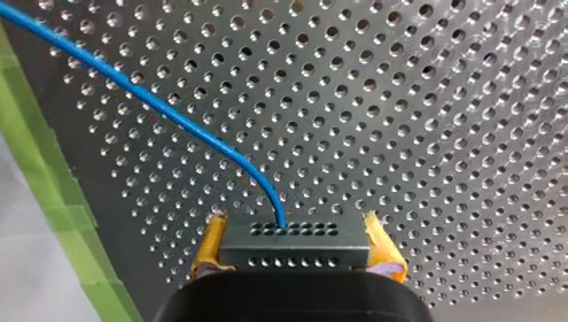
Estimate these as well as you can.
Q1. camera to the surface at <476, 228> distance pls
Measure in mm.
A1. 346 mm.

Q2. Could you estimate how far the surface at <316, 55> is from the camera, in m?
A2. 0.278 m.

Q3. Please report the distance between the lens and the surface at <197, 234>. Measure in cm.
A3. 36.1 cm.

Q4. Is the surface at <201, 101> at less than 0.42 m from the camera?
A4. Yes.

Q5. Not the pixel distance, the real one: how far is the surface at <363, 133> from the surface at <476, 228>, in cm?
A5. 13.6 cm.

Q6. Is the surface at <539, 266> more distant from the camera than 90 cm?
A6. No.

